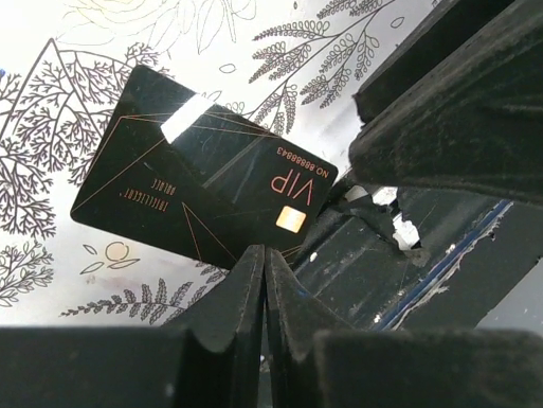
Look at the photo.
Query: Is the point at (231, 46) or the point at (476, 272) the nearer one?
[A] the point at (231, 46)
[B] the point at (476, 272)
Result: A
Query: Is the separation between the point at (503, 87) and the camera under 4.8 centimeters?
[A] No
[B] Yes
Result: A
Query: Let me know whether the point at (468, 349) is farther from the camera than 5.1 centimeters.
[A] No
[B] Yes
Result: A
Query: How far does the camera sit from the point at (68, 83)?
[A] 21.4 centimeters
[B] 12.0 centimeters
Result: B
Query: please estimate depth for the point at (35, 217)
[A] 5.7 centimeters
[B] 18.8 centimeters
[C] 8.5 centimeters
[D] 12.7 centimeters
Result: D
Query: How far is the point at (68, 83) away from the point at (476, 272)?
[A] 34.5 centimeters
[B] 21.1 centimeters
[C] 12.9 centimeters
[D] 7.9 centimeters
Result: B
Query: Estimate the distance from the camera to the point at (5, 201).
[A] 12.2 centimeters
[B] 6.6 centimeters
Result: A
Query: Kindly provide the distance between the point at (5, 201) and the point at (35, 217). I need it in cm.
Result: 0.9 centimeters
